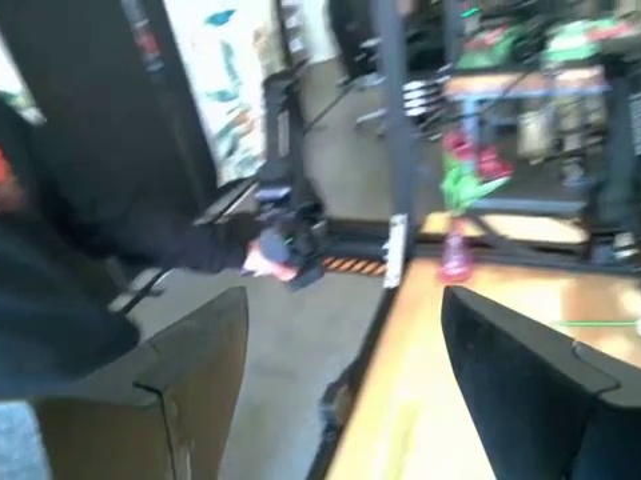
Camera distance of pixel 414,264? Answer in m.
Around 0.973 metres.
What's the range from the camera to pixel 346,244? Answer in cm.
Around 106.3 centimetres.
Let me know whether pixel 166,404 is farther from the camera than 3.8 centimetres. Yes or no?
Yes.
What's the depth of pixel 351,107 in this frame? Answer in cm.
Around 450.0 centimetres.
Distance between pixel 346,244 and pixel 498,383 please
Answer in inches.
Around 38.6 inches.
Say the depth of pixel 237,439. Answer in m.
Around 1.663 metres.
